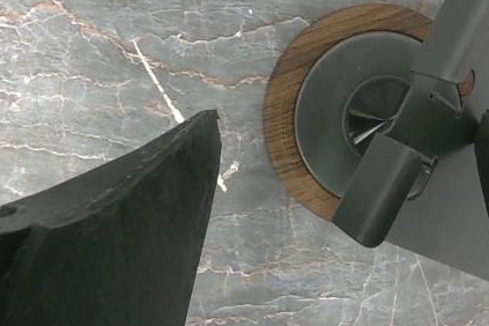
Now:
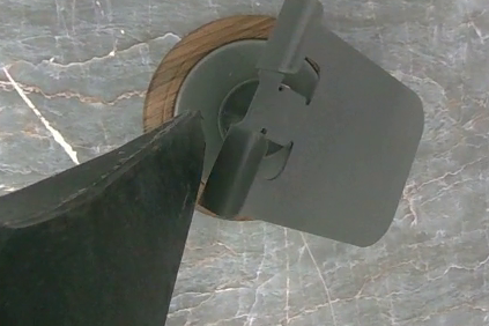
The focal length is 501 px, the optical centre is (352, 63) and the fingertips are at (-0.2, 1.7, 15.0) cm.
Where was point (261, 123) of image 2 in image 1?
[408, 133]
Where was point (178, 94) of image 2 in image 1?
[302, 84]
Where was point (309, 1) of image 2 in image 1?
out of view
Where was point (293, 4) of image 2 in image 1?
out of view
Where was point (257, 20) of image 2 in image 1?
[392, 10]
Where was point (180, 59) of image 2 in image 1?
[308, 47]
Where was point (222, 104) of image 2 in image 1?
[347, 102]
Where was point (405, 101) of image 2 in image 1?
out of view
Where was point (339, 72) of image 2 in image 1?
out of view
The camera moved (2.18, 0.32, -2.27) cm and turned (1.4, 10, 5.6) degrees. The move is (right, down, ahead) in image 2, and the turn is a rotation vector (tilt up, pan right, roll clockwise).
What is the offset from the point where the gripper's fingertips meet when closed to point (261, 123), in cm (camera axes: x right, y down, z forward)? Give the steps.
Same point in image 1: (408, 133)
Lens distortion: small
With the camera's turn undone = (408, 133) rotated by (-1.4, -10, -5.6) degrees = (328, 144)
Parallax in x = 328 - 261 = 67 px
Pixels from centre = 328 - 352 = -24 px
Depth = (focal length * move right - pixels from centre * move ahead) / parallax = (501 * 2.18 - (-24) * (-2.27)) / 67 = (1092.18 - 54.48) / 67 = 1037.7 / 67 = 15.5 cm
Right of the camera = (x - centre x) * depth / focal length = (261 - 352) * 15.5 / 501 = -2.8 cm
Down from the camera = (y - centre y) * depth / focal length = (123 - 63) * 15.5 / 501 = 1.9 cm
Offset = (right, down, depth) - fingertips = (-2.8, 1.9, 15.5) - (-0.2, 1.7, 15.0) = (-2.6, 0.2, 0.5) cm
Between the fingers? maybe
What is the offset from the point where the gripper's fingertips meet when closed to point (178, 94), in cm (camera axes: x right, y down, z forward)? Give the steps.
Same point in image 1: (302, 84)
Lens distortion: small
With the camera's turn undone = (302, 84) rotated by (-1.4, -10, -5.6) degrees = (214, 107)
Parallax in x = 214 - 178 = 36 px
Pixels from centre = 214 - 352 = -138 px
Depth = (focal length * move right - pixels from centre * move ahead) / parallax = (501 * 2.18 - (-138) * (-2.27)) / 36 = (1092.18 - 313.26) / 36 = 778.92 / 36 = 21.6 cm
Right of the camera = (x - centre x) * depth / focal length = (178 - 352) * 21.6 / 501 = -7.5 cm
Down from the camera = (y - centre y) * depth / focal length = (94 - 63) * 21.6 / 501 = 1.3 cm
Offset = (right, down, depth) - fingertips = (-7.5, 1.3, 21.6) - (-0.2, 1.7, 15.0) = (-7.3, -0.4, 6.6) cm
Between the fingers? no
